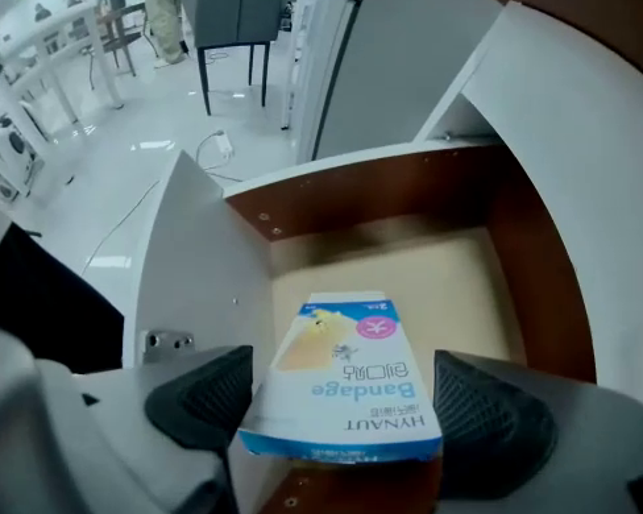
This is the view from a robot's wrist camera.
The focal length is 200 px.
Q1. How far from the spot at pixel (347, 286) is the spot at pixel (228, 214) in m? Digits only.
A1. 0.15

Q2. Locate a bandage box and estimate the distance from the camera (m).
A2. (349, 380), 0.07 m

